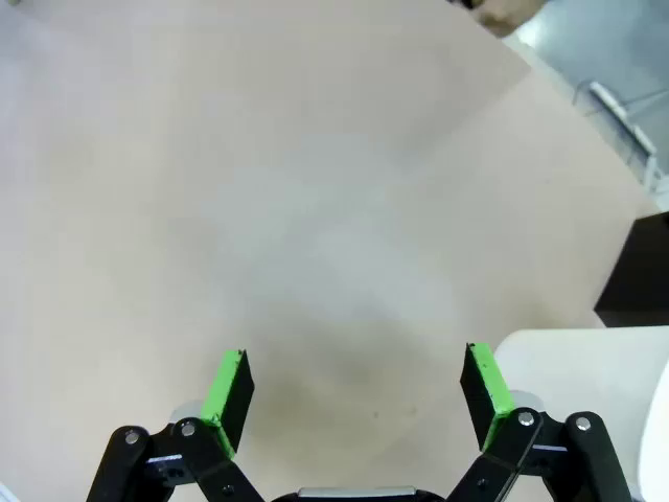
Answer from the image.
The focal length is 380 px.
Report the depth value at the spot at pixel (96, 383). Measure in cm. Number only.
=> 22.4
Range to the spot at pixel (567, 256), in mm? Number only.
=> 272
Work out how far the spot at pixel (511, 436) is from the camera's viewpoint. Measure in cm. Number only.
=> 8.7
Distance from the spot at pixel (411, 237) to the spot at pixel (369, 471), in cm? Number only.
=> 16.7
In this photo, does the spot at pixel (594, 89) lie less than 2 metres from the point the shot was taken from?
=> Yep
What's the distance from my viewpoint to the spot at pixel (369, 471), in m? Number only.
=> 0.240
